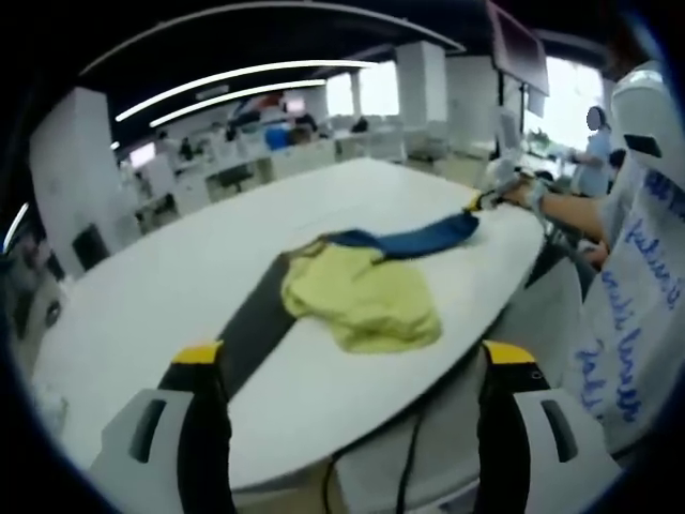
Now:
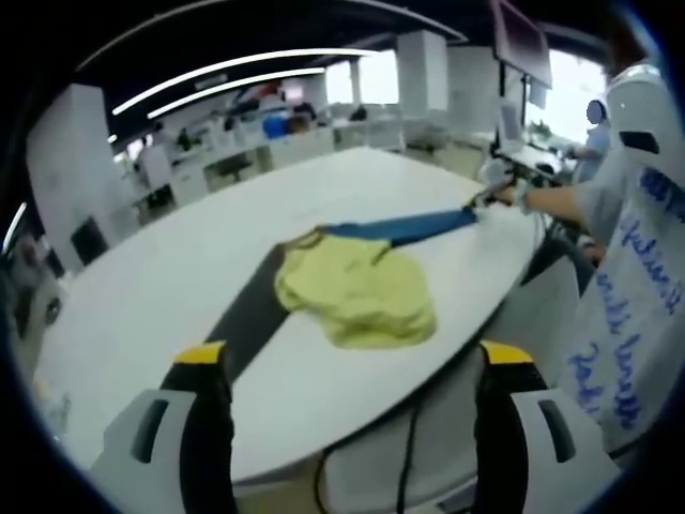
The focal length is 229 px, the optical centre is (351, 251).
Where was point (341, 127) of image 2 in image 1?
[343, 139]
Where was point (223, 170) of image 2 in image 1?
[224, 181]
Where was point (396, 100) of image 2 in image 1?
[396, 111]
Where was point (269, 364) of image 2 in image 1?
[276, 370]
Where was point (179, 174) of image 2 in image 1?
[181, 183]
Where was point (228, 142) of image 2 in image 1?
[230, 153]
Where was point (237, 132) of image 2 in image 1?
[238, 143]
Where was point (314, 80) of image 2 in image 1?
[315, 92]
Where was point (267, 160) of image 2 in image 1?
[268, 171]
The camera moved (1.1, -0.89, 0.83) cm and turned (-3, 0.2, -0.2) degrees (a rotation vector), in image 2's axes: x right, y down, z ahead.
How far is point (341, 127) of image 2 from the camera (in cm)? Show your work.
Same point in image 1: (343, 139)
Lens distortion: too large to triangulate
Depth by eye ≈ 251.8 cm
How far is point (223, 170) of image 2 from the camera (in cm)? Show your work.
Same point in image 1: (224, 181)
Lens distortion: too large to triangulate
Depth by eye ≈ 271.1 cm
